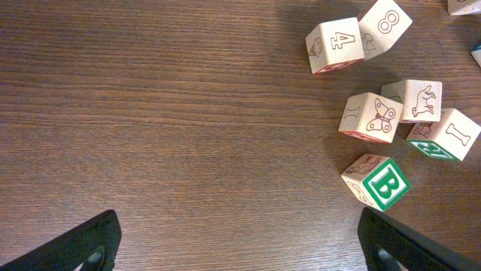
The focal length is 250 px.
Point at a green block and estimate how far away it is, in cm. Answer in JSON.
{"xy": [386, 184], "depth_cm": 17.9}
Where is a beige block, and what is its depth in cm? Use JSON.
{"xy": [385, 22], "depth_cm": 17.6}
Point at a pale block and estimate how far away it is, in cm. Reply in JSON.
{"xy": [443, 139], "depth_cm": 18.4}
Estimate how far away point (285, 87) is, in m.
0.202
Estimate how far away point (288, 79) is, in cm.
20.2
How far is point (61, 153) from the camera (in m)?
0.186
